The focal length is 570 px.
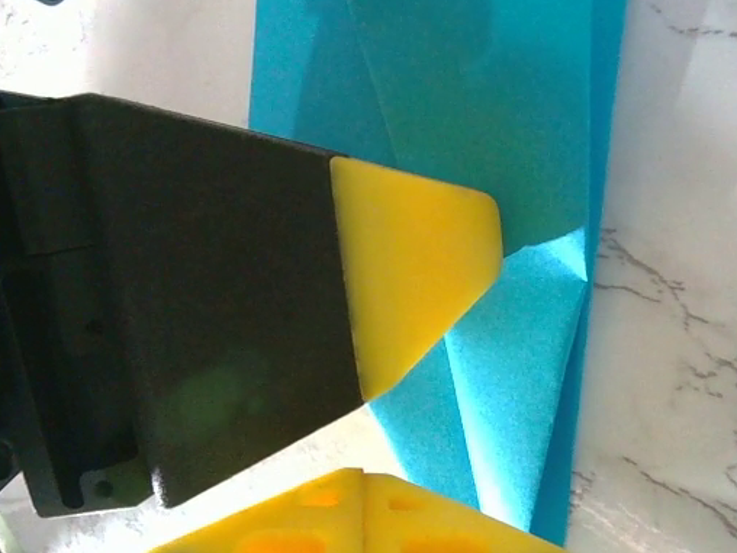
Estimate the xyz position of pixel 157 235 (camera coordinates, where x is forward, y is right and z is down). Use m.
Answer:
(0.074, -0.027, -0.005)

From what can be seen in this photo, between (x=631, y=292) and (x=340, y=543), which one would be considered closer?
(x=340, y=543)

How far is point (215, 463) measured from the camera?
0.082 metres

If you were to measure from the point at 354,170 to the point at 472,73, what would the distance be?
48mm

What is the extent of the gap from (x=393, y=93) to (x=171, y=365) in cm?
7.7

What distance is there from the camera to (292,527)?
0.232ft

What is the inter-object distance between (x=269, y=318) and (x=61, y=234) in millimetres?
31

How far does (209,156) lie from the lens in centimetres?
7.2

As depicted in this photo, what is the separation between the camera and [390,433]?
13.4 cm

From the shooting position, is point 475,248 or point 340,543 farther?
point 475,248

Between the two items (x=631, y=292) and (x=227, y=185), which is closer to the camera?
(x=227, y=185)

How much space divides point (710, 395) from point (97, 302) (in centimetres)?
9.5

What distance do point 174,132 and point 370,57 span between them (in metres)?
0.069

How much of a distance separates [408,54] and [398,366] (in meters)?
0.071

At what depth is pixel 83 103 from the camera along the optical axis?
7.1 centimetres

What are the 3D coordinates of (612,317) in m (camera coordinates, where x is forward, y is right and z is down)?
(0.099, 0.042, 0.007)

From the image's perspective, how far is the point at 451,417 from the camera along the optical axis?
12.2 cm

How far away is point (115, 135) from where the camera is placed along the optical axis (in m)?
0.071

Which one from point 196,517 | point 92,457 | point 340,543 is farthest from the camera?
point 196,517

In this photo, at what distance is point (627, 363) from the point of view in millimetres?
98

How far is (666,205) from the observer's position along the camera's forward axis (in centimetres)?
9.3

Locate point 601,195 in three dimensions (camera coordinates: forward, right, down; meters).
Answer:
(0.099, 0.040, -0.014)

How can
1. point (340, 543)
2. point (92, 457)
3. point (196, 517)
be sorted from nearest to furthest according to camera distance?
1. point (340, 543)
2. point (92, 457)
3. point (196, 517)
